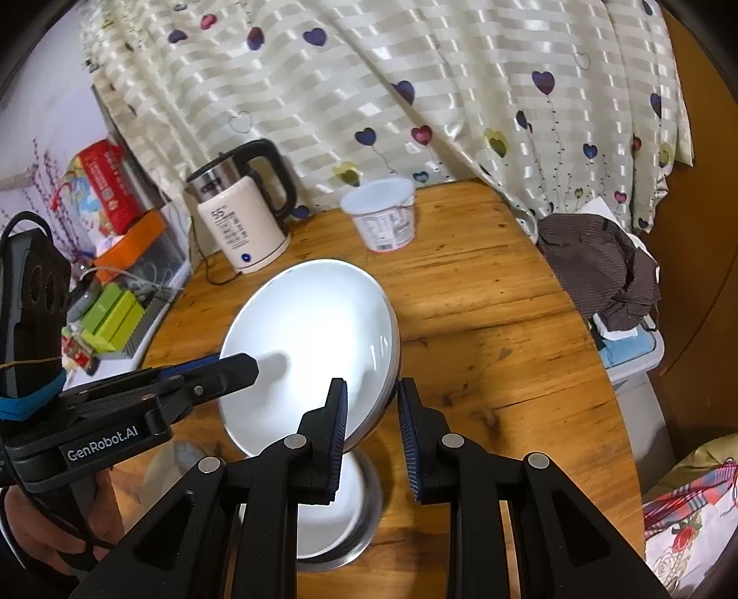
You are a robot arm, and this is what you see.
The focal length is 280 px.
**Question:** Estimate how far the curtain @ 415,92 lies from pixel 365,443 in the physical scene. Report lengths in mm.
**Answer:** 563 millimeters

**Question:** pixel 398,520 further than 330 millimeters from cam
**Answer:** no

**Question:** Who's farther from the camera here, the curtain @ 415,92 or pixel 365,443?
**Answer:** the curtain @ 415,92

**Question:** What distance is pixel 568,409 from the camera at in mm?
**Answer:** 202 millimeters

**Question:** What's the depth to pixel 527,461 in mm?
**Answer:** 63 millimeters

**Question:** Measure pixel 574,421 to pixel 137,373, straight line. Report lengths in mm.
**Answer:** 338 millimeters

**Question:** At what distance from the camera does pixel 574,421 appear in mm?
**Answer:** 192 millimeters

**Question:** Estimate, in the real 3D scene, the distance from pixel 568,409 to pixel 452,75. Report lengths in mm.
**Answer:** 537 millimeters

